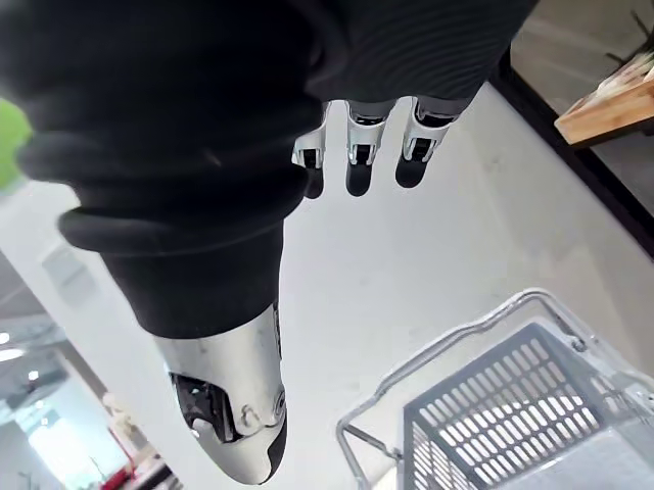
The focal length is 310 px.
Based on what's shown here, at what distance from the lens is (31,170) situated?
51 millimetres

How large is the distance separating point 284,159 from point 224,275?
0.088 feet

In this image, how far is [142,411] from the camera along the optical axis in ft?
2.453

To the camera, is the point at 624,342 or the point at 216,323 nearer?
the point at 216,323

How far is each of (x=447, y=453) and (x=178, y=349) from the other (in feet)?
1.653

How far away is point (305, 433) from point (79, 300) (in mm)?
643

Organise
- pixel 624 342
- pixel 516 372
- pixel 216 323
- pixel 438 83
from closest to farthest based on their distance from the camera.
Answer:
pixel 438 83, pixel 216 323, pixel 516 372, pixel 624 342

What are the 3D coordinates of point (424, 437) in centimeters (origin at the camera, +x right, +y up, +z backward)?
(16.3, -27.9, -46.9)

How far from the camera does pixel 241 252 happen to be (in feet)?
0.211

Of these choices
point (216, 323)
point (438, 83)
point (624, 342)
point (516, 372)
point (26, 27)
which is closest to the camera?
point (26, 27)

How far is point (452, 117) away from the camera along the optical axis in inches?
3.98

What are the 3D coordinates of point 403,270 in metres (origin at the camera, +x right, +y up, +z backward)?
(0.202, -0.035, -0.731)

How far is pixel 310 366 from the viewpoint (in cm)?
73.4

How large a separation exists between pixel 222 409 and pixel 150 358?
2.486 ft

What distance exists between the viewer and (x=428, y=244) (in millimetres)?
729

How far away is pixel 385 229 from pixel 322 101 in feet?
2.267

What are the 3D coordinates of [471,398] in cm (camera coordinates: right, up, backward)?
(22.8, -21.3, -45.5)

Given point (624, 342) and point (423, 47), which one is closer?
point (423, 47)

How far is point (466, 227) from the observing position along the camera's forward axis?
72.4 cm

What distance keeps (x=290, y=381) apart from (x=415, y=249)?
0.432m

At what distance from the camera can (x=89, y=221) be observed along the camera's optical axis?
0.054 meters

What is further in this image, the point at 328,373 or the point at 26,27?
the point at 328,373

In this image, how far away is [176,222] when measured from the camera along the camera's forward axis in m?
0.053
